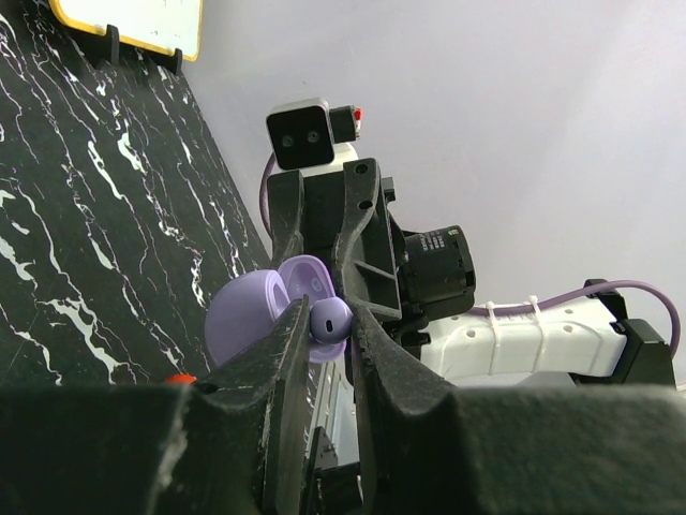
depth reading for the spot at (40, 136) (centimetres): 29.8
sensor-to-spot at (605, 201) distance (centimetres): 64.5
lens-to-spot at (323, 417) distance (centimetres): 63.3
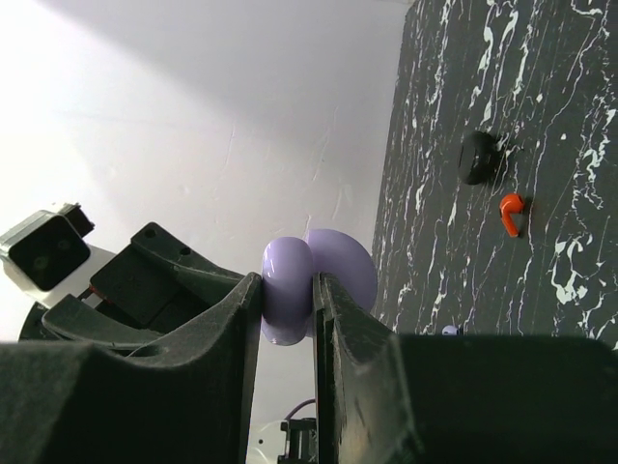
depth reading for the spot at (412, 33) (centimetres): 67.1
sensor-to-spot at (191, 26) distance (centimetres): 74.7
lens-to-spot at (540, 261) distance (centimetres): 25.9
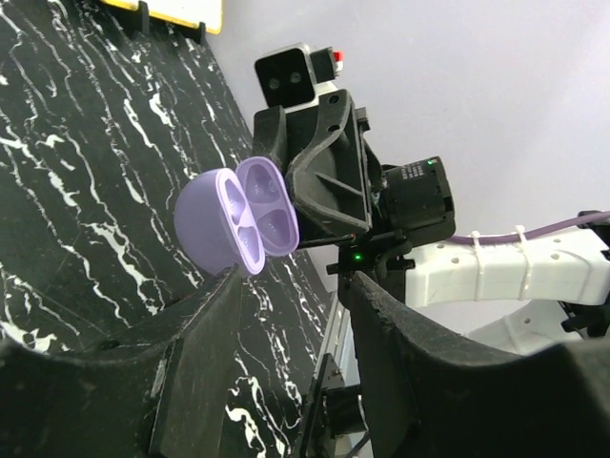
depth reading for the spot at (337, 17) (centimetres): 60.0
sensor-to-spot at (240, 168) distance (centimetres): 16.4
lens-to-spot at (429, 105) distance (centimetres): 61.6
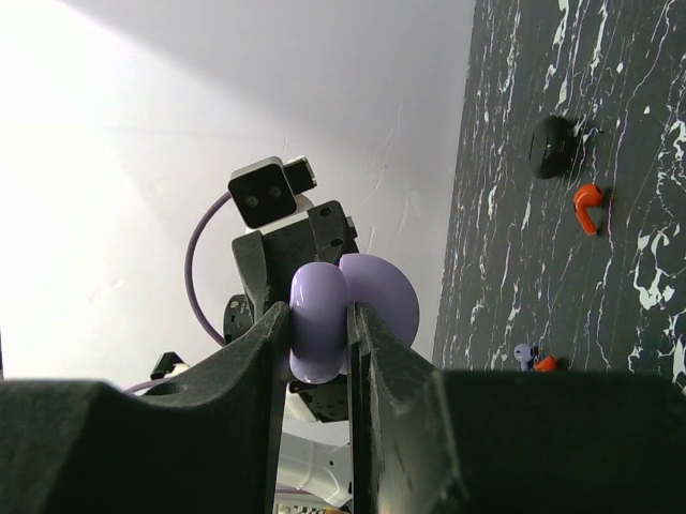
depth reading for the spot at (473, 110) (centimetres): 66.4
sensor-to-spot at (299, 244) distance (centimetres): 28.4
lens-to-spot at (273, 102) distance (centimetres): 78.2
